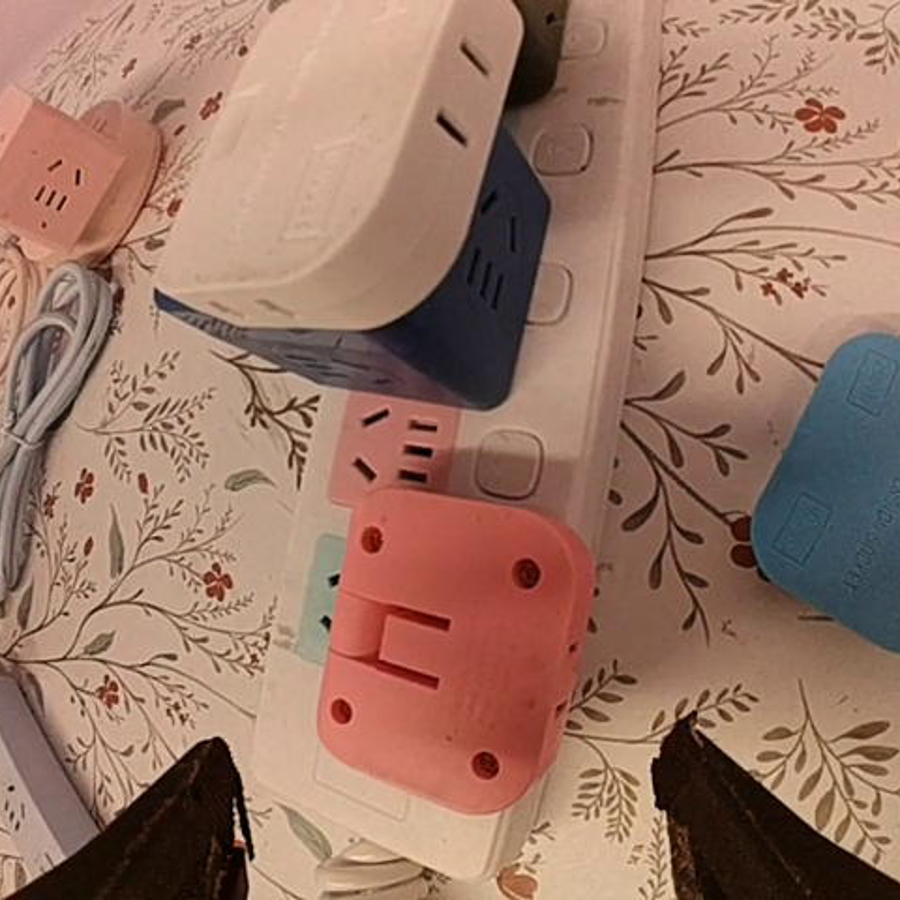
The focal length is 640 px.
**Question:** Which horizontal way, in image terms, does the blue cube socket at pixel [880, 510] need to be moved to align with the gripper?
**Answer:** left

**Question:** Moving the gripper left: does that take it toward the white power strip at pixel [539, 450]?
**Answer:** no

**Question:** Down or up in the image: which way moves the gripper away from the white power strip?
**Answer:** down

